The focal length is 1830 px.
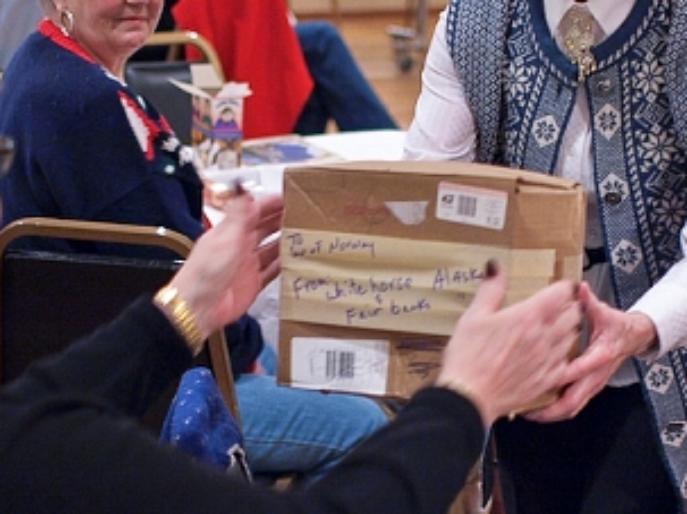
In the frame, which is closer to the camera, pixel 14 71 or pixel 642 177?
pixel 642 177

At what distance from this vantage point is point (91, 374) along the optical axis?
157 cm

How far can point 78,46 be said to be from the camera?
110 inches

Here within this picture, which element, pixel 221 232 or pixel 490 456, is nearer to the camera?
pixel 221 232

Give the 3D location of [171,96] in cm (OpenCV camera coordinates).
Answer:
(-41, -38, 434)

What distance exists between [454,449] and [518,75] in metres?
0.82

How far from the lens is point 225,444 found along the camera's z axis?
1923 mm

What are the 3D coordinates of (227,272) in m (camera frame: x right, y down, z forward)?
(-0.11, 0.01, 1.70)

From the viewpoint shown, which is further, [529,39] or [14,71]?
[14,71]

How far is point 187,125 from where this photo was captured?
14.3ft

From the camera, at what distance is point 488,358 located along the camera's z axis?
1.42 m

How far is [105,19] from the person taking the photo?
2963mm

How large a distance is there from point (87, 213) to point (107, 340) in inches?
46.1

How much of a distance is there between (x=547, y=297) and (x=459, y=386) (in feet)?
0.61

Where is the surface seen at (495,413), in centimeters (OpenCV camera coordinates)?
(12, 12, 139)

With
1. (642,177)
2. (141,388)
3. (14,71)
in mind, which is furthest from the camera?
(14,71)

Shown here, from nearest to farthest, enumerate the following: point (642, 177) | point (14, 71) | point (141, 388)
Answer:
point (141, 388) < point (642, 177) < point (14, 71)

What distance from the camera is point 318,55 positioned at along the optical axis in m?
5.00

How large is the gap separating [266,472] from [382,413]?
263 millimetres

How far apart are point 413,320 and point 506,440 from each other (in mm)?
437

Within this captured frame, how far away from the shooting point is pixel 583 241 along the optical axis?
6.00 feet

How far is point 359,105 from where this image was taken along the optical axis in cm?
500

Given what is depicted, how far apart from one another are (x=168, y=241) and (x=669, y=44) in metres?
0.89
